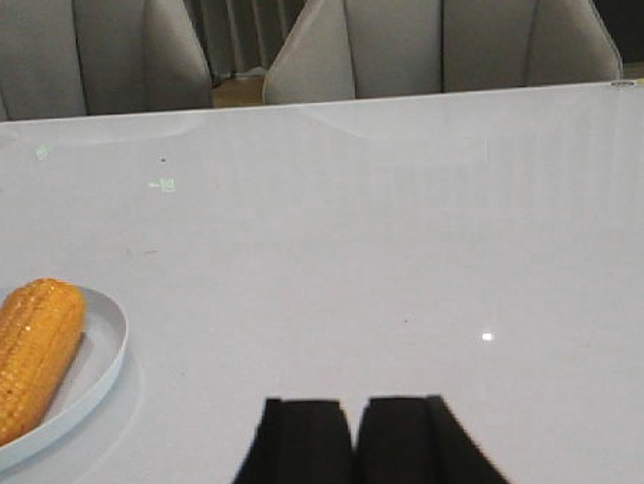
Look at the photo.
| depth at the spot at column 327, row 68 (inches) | 39.8 |
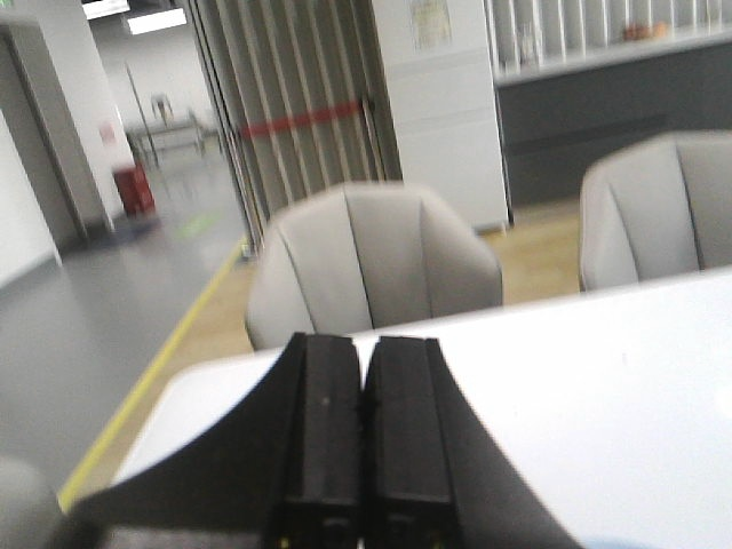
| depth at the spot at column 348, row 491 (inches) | 2.9 |
